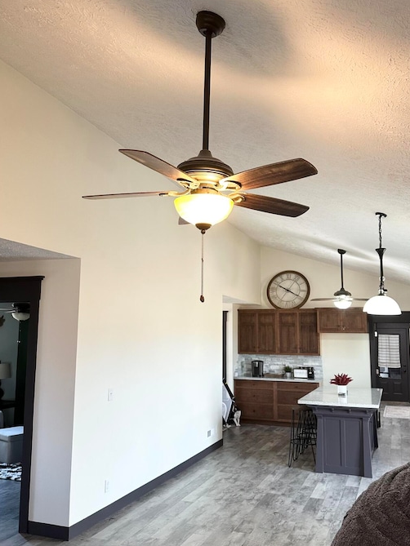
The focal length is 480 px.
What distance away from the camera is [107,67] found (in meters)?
2.94

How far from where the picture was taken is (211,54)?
2422 mm

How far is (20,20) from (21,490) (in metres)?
3.49

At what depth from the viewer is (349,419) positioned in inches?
228

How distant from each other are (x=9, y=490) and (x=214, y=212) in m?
4.49

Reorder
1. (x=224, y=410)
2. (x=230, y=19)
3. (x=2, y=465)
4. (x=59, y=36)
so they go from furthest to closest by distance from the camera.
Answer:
(x=224, y=410) > (x=2, y=465) > (x=59, y=36) > (x=230, y=19)

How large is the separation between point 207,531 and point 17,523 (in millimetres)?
1668

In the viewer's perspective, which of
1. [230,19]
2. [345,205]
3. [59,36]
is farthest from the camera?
[345,205]

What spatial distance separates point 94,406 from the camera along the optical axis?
4219mm

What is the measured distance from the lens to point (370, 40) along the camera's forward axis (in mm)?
1899

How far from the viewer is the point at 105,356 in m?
4.41

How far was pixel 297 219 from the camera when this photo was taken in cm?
575

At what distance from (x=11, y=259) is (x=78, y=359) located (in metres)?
1.08

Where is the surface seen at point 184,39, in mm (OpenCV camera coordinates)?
(-103, -1161, 2382)

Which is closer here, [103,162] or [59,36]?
[59,36]

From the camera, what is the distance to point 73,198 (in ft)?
13.2

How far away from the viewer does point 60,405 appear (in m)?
4.00

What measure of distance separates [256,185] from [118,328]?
9.27 feet

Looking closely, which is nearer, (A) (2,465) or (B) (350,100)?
(B) (350,100)

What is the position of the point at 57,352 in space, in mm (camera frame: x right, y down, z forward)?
(-1257, 676, 4080)

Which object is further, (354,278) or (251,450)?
(354,278)

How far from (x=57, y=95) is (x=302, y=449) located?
5.66 meters

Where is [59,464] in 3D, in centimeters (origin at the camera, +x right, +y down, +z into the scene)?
(-120, 158, 393)
